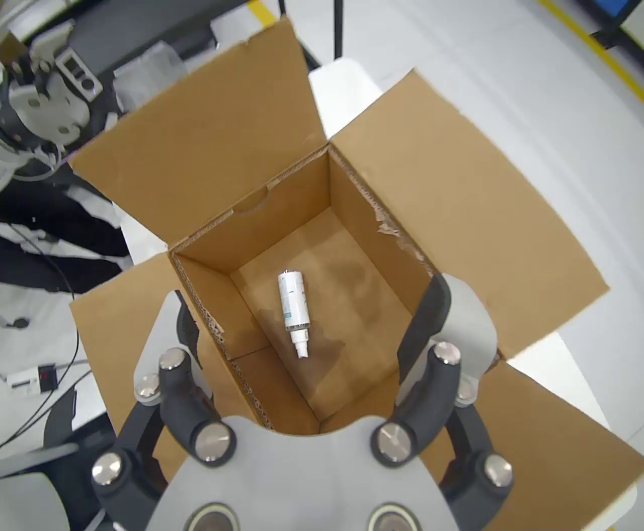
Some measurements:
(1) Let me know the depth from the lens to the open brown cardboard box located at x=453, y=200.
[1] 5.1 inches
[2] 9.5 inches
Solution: [2]
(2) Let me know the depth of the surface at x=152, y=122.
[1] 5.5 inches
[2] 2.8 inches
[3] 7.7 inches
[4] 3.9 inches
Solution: [3]
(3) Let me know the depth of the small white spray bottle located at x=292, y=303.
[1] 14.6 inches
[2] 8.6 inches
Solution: [1]
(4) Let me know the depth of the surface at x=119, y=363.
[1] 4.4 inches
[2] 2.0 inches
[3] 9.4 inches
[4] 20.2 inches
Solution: [3]
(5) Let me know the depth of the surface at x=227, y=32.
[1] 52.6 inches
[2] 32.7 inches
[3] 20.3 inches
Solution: [1]
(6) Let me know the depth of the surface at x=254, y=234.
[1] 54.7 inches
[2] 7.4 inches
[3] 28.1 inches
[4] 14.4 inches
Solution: [4]
